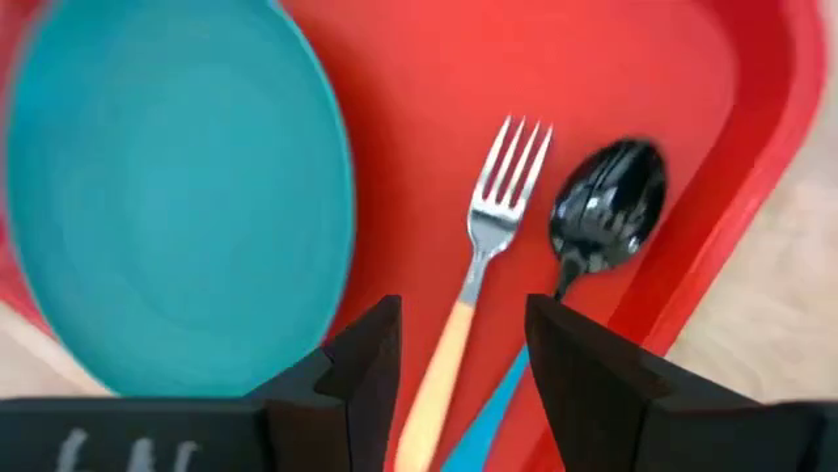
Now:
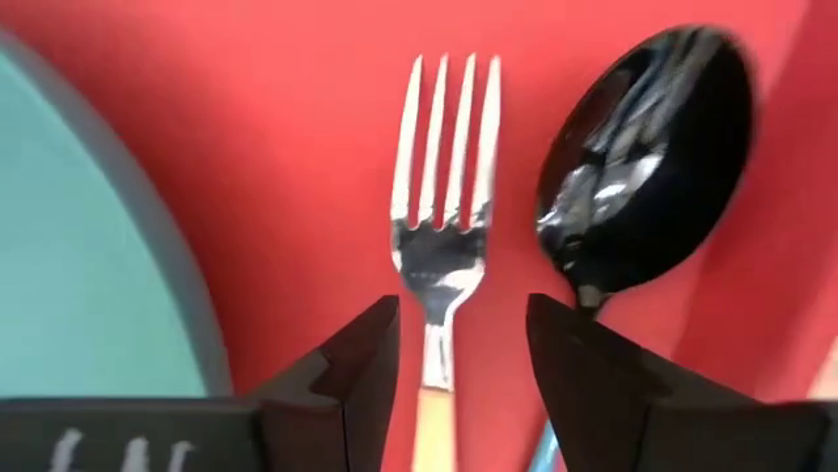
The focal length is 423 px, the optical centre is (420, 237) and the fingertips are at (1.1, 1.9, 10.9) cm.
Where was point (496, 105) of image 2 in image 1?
[544, 151]
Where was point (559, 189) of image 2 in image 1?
[568, 196]
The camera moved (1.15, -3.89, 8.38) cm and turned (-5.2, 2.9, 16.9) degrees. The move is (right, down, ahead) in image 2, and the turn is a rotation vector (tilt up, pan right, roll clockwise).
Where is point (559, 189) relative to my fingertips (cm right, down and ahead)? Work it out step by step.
Same point in image 1: (568, 196)
Lens distortion: small
With the camera's turn undone = (568, 196) rotated by (5.2, -2.9, -16.9) degrees = (523, 120)
Parallax in y = 120 - 189 = -69 px
Pixels from centre = 120 - 237 = -117 px
Depth = (focal length * move down - pixels from centre * move ahead) / parallax = (423 * (-3.89) - (-117) * 8.38) / (-69) = (-1645.47 - (-980.46)) / (-69) = -665.01 / (-69) = 9.6 cm
Right of the camera = (x - centre x) * depth / focal length = (559 - 420) * 9.6 / 423 = 3.2 cm
Down from the camera = (y - centre y) * depth / focal length = (189 - 237) * 9.6 / 423 = -1.1 cm
From the fingertips = (right, down, depth) - fingertips = (3.2, -1.1, 9.6) - (1.1, 1.9, 10.9) = (2.1, -3.0, -1.3) cm
Is that point where the fingertips would close? no
